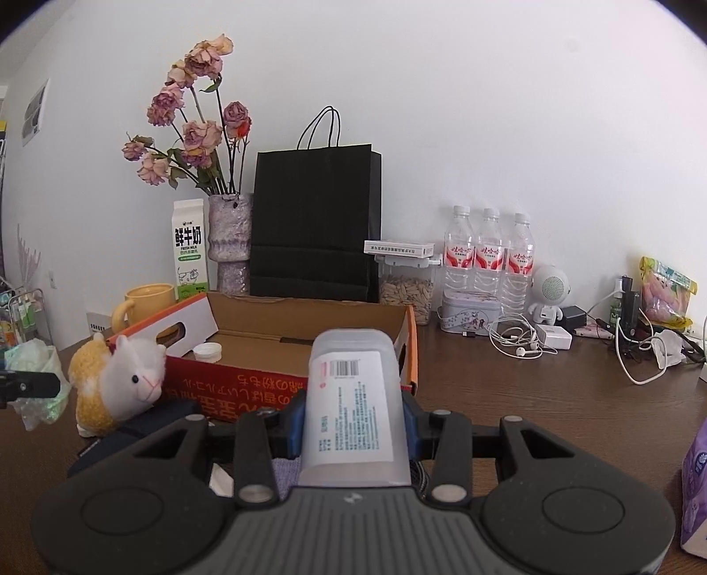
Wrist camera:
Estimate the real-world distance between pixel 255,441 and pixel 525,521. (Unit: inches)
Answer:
It comes to 2.5 inches.
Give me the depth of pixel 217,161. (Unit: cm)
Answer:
59.3 centimeters.
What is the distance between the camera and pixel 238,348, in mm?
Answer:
It's 470 millimeters away.
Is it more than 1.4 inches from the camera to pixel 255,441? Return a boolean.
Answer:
True
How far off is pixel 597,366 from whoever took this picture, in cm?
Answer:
43.1 centimeters or so.
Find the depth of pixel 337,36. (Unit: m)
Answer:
Roughly 0.563 meters from the viewpoint.
